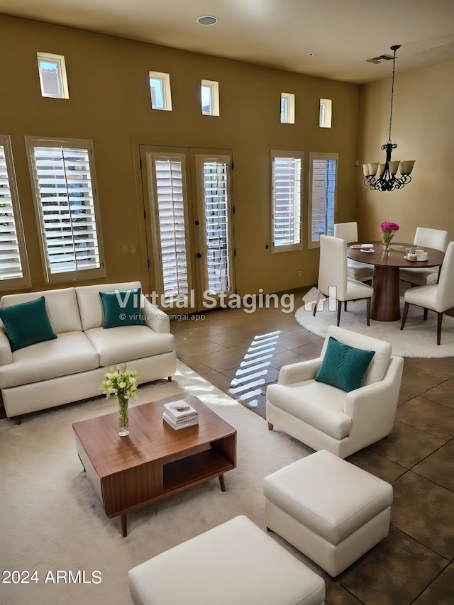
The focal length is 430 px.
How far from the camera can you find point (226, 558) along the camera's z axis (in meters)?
1.80

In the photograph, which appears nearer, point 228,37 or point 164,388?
point 164,388

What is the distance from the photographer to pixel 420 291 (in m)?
5.54

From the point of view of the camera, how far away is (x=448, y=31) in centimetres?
523

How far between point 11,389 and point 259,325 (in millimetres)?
3373

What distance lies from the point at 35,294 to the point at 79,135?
209cm

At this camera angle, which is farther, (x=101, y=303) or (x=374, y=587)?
(x=101, y=303)

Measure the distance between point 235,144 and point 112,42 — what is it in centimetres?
217

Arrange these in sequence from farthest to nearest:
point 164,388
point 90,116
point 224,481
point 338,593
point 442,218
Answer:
point 442,218, point 90,116, point 164,388, point 224,481, point 338,593

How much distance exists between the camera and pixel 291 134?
7203 millimetres

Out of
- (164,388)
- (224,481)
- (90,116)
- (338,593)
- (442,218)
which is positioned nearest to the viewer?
(338,593)

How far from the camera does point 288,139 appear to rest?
7168 millimetres

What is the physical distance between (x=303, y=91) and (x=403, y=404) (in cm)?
558

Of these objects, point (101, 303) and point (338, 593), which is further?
point (101, 303)

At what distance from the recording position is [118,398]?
2.76 meters

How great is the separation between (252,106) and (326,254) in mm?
2659

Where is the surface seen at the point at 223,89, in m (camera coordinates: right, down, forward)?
(-0.05, -3.11, 6.27)

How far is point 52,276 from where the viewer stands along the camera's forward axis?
5191 millimetres

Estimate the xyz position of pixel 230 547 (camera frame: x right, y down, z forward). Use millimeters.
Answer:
(17, 1061, 1855)

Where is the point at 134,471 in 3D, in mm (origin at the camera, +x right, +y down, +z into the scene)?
(-537, 979, 2488)

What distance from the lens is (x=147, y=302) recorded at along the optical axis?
4832mm

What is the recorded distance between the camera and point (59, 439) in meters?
3.46

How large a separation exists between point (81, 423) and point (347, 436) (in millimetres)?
1845
